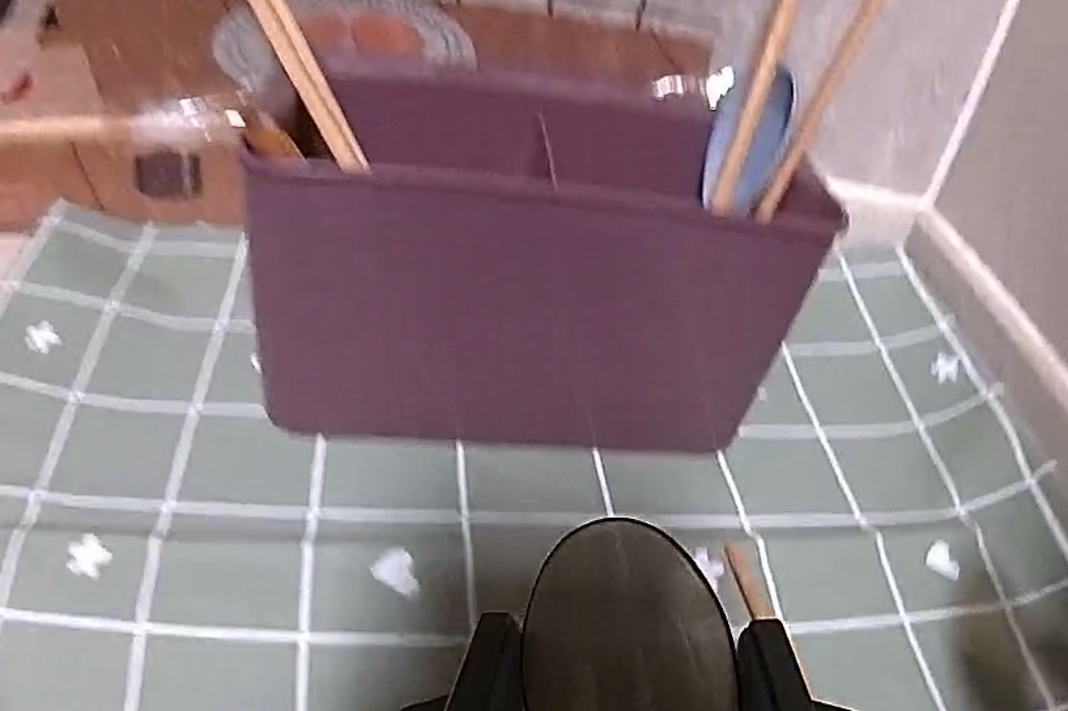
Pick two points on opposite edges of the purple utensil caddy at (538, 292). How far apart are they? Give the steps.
Physical span ≈ 13.2 cm
Edges: (531, 443), (548, 80)
Apparent span = √((548 − 531)² + (443 − 80)²) = 363 px
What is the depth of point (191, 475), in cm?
24.1
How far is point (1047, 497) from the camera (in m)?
0.303
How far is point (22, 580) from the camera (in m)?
0.191
